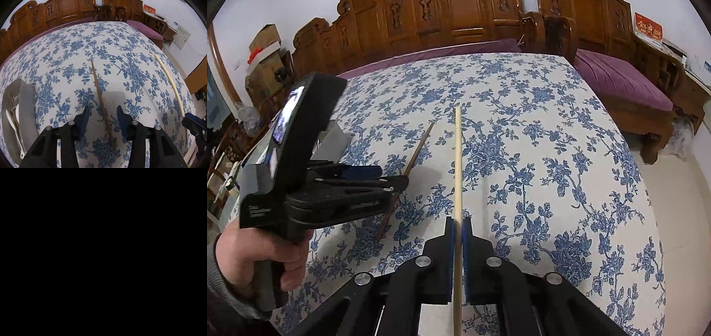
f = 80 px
Between the flowered tablecloth near [129, 45] and the brown chopstick near [98, 90], the greater distance from the camera belongs to the flowered tablecloth.
In camera coordinates, pixel [69, 36] has a depth of 269 millimetres.
The range from the camera to pixel [95, 116] is 139 millimetres.
The distance from the camera to pixel [57, 63] is 194 millimetres.
